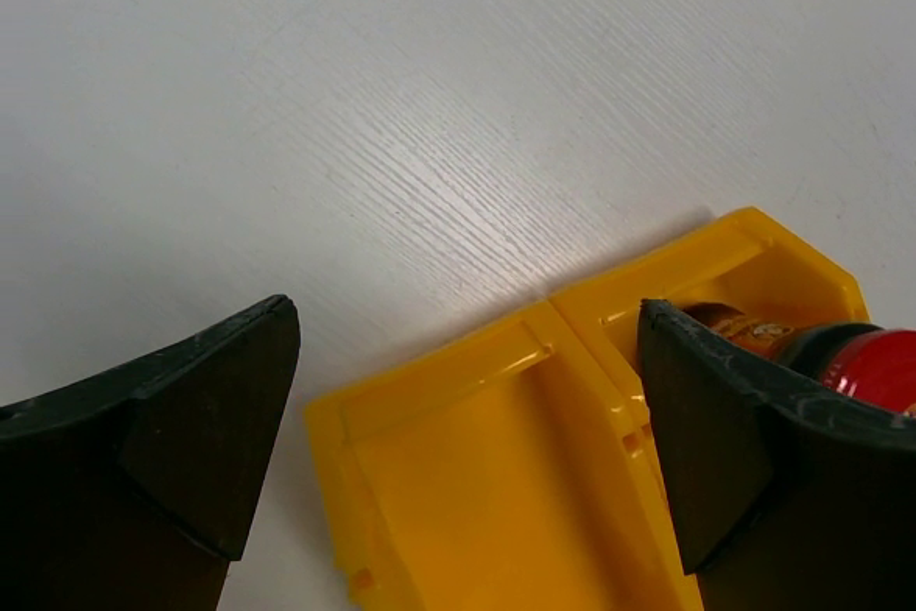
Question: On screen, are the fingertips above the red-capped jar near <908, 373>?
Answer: yes

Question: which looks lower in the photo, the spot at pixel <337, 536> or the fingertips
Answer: the spot at pixel <337, 536>

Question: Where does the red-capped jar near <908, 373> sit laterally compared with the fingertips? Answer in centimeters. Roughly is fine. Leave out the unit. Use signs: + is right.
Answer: +15

